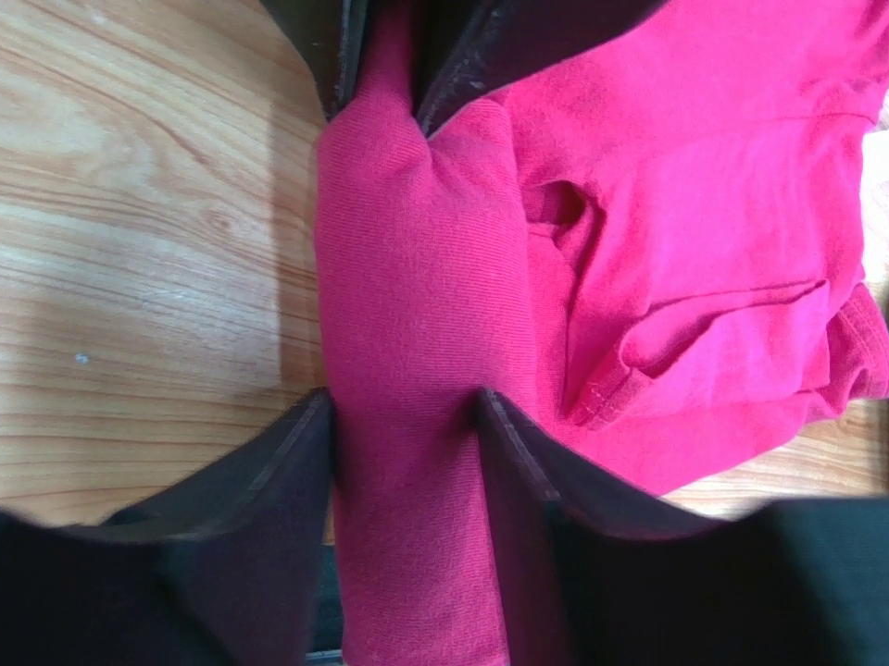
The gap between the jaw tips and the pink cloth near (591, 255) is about 85mm.
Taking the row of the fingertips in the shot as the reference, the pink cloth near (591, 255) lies above it.
